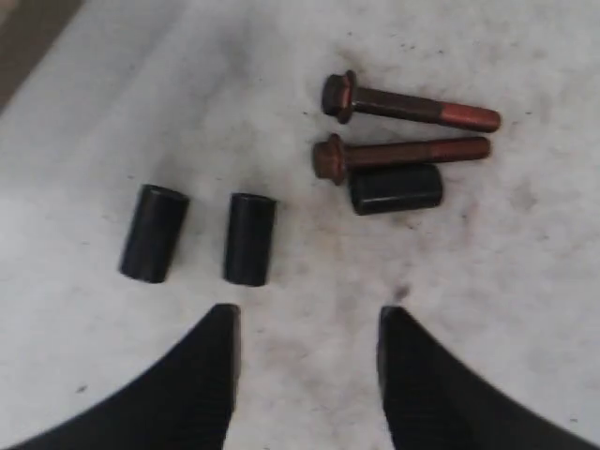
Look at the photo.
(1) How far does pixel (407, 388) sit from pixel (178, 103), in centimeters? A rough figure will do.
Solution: Approximately 13 centimeters.
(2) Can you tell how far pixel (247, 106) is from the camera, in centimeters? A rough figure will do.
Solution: Roughly 18 centimeters from the viewpoint.
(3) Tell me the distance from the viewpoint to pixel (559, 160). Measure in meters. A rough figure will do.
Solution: Estimated at 0.20 meters.
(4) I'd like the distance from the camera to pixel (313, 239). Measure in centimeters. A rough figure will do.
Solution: 19 centimeters or so.
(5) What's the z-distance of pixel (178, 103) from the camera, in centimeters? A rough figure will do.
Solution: About 18 centimeters.
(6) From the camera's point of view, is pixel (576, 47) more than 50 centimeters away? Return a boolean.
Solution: False
